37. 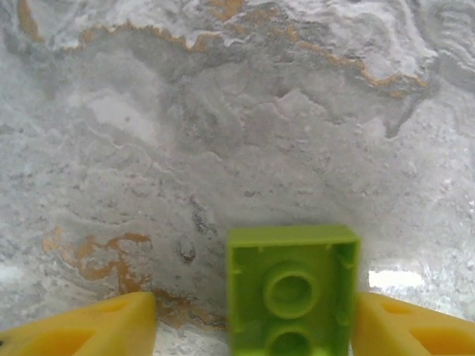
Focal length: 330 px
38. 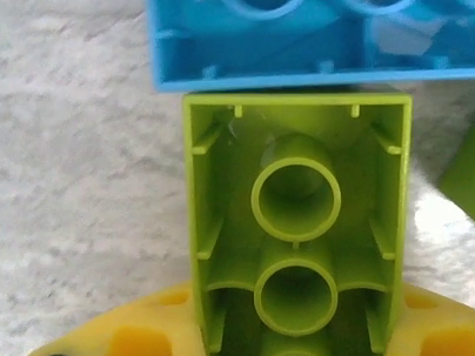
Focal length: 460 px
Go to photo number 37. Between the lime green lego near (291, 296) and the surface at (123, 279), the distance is 4.6 cm.
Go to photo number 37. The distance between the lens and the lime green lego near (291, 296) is 8.4 cm.
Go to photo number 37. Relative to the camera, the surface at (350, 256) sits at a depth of 8.0 cm.
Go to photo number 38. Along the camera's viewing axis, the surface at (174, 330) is 7.4 cm out.
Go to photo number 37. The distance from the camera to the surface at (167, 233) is 8.9 cm.
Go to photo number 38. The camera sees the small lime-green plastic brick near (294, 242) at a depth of 7.3 cm.
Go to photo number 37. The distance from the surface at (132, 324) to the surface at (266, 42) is 7.3 cm.
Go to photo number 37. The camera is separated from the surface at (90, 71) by 7.9 cm.
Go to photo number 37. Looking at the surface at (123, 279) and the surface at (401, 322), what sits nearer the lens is the surface at (401, 322).
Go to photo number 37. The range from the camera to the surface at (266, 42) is 8.0 cm.
